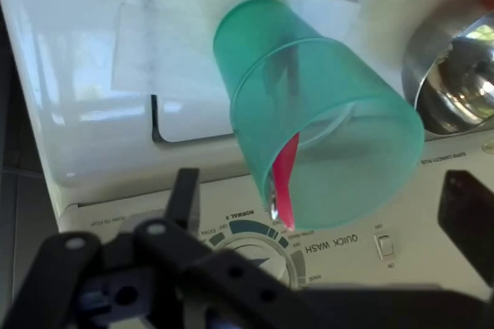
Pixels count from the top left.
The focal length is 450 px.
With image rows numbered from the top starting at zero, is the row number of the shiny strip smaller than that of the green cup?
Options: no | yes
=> no
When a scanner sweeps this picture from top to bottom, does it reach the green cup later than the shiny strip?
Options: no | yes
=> no
